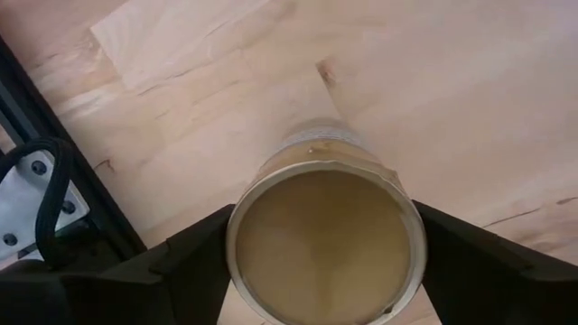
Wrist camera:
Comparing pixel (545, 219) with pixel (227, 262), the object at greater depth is pixel (545, 219).
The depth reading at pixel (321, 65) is 0.175 m.
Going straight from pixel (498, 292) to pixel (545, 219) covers 0.173 m.
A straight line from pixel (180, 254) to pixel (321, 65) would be 0.141 m long.
